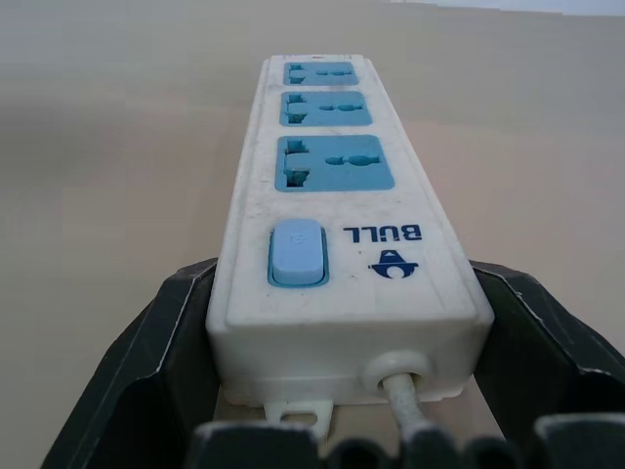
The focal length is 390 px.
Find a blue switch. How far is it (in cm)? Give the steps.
Pixel: (298, 256)
Endpoints: (270, 253), (324, 253)
Apparent size = 324 − 270 = 54 px
True size ≈ 1.1 cm
Depth = focal length × true size ÷ apparent size = 390 × 1.1 ÷ 54 = 7.9 cm
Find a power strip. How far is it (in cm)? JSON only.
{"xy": [346, 288], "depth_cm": 7.5}
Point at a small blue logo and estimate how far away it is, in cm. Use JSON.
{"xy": [389, 258], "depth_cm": 8.1}
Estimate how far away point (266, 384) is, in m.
0.08
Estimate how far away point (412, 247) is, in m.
0.08
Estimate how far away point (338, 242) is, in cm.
8.5
